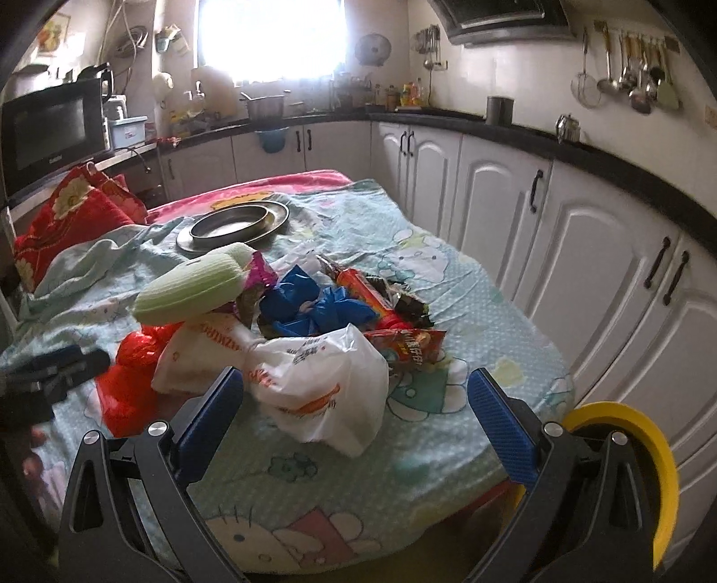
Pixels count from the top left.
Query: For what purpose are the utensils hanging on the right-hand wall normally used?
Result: Cooking and serving food
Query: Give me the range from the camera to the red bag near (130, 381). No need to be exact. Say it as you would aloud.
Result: One hundred forty-five millimetres
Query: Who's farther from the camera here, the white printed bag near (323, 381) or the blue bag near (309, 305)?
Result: The blue bag
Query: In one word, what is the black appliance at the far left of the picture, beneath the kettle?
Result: Microwave
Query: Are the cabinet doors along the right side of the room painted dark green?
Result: No, the cabinet doors are white.
